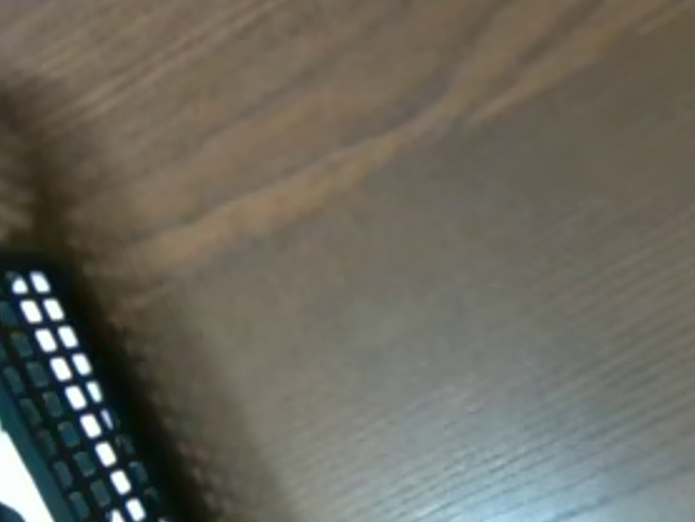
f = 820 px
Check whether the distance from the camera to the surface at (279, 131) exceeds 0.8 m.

No.

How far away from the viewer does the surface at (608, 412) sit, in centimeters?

Approximately 31.5 cm.

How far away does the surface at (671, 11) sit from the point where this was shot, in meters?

Approximately 0.304 m.

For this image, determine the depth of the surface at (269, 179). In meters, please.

Approximately 0.352 m.

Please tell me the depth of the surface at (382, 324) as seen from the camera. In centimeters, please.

Approximately 34.0 cm.

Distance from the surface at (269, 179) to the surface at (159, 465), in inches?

Approximately 5.1 in.

